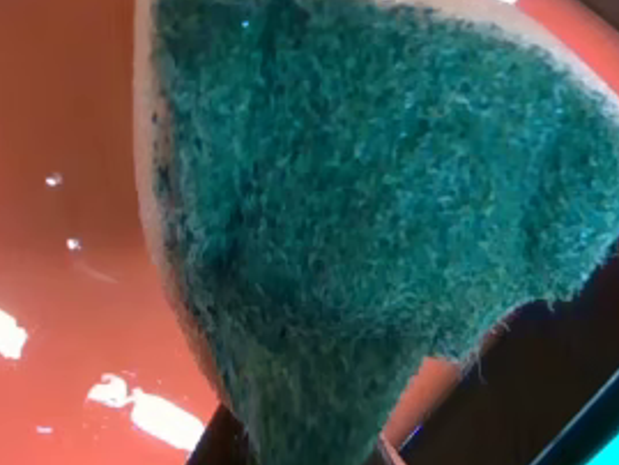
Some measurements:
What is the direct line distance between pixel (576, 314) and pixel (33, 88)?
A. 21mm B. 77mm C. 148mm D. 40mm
C. 148mm
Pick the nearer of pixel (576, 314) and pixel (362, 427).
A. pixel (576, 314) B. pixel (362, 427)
B. pixel (362, 427)
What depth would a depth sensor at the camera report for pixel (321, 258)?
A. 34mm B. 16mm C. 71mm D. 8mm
C. 71mm
